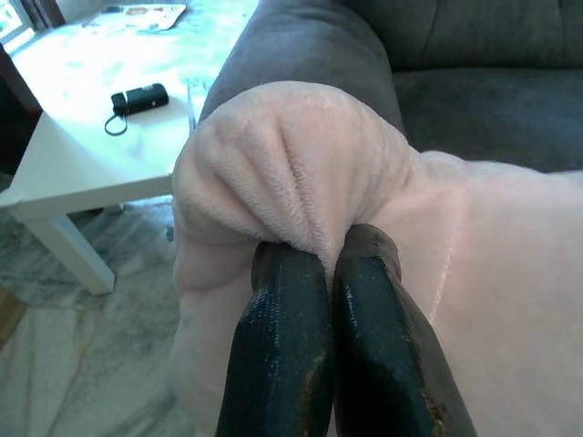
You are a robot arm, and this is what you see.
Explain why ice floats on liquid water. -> Ice floats because it is less dense than liquid water.
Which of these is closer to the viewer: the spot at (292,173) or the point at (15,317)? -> the spot at (292,173)
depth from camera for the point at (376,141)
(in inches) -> approx. 3.7 in
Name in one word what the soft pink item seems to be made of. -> Fleece
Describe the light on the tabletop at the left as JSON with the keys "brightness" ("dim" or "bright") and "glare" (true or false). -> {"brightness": "bright", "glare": true}
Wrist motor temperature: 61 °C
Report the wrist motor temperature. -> 61 °C
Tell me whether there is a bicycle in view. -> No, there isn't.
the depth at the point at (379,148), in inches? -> approx. 3.8 in
